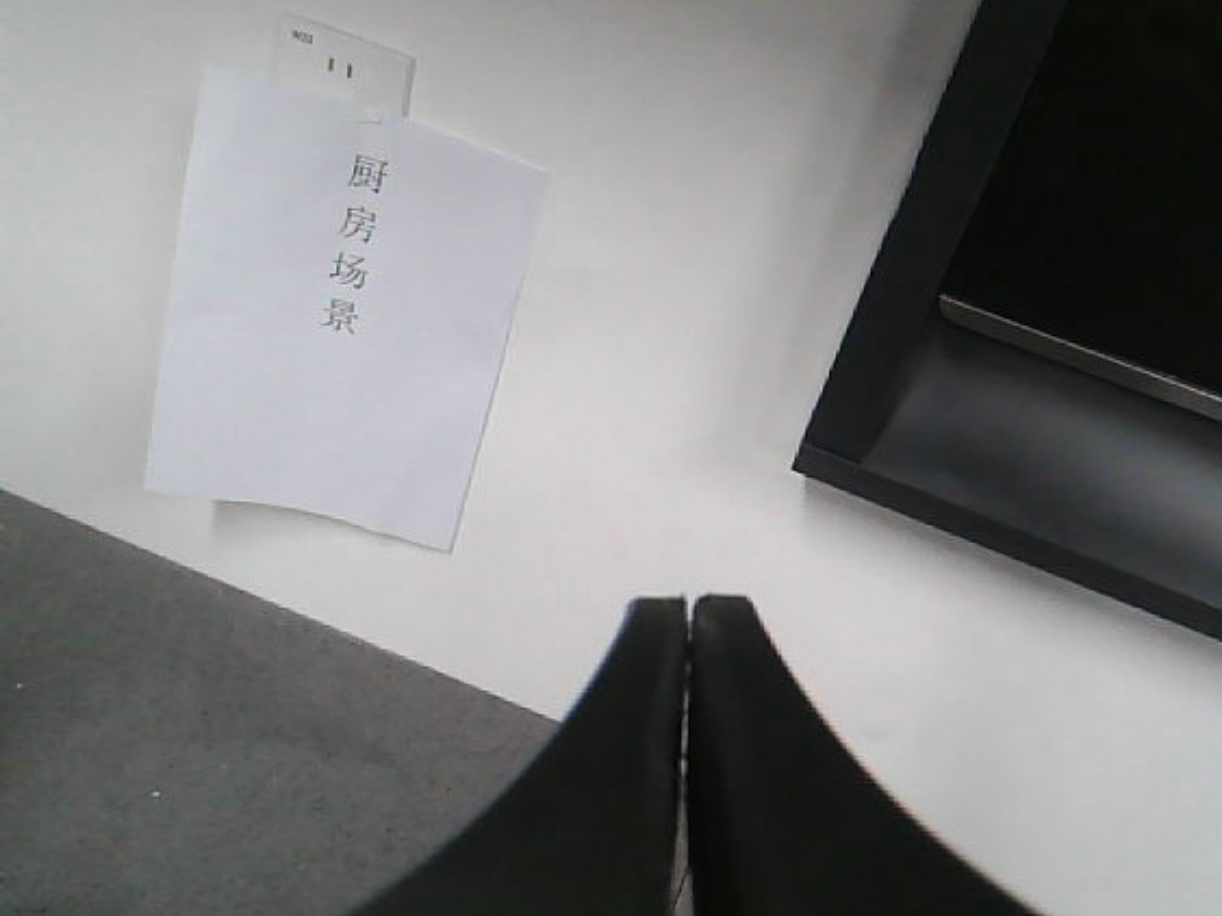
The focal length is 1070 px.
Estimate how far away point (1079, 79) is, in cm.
54.9
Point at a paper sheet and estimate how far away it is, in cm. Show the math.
Pixel: (354, 250)
Endpoints: (175, 278), (504, 346)
Span in the image = sqrt((504 - 175)^2 + (346 - 278)^2) = 336 px
Actual span ≈ 20.6 cm
Depth = focal length * actual span / span in the image = 1070 * 20.6 / 336 = 65.6 cm
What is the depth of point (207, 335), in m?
0.696
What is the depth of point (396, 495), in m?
0.768
